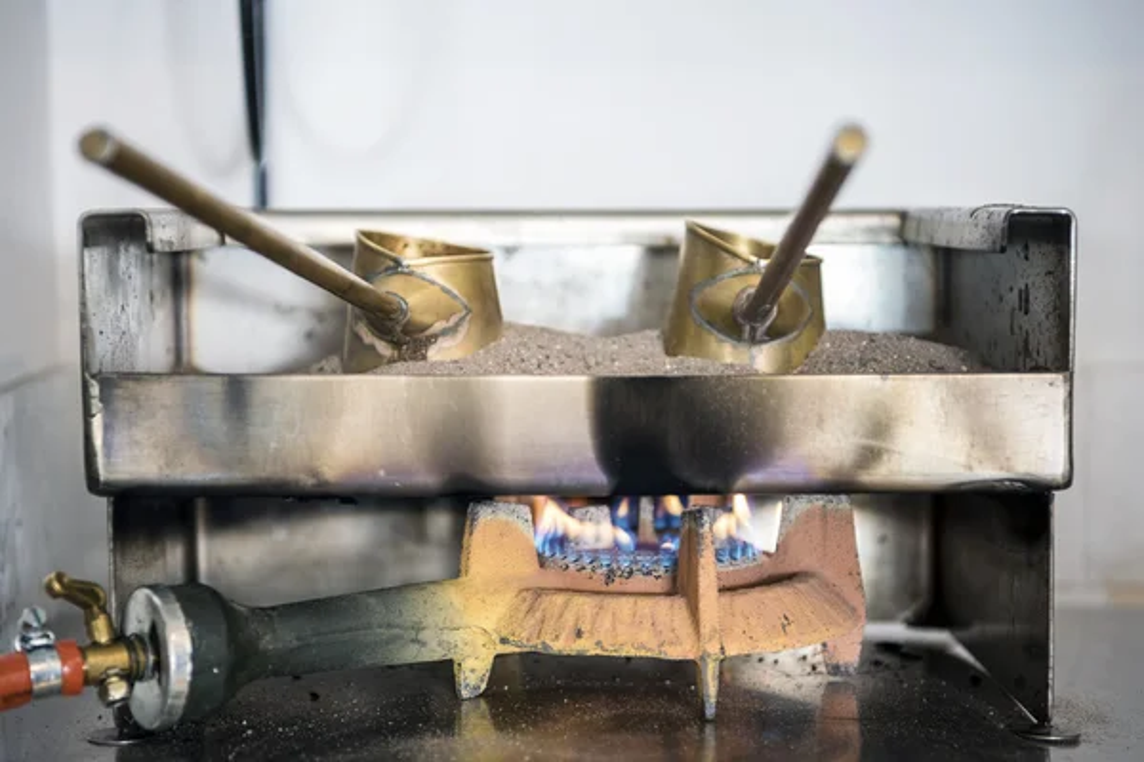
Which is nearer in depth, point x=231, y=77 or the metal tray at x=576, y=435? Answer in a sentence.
Between point x=231, y=77 and the metal tray at x=576, y=435, the lens is nearest to the metal tray at x=576, y=435.
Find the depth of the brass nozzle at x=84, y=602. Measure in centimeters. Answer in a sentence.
The camera is separated from the brass nozzle at x=84, y=602 by 97 centimeters.
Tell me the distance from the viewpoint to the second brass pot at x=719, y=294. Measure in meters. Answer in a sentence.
The second brass pot at x=719, y=294 is at a depth of 1.09 meters.
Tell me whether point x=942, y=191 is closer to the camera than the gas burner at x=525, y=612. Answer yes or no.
no
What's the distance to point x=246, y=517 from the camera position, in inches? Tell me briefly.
The distance from the camera to point x=246, y=517 is 47 inches.
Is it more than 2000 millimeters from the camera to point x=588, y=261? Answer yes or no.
no
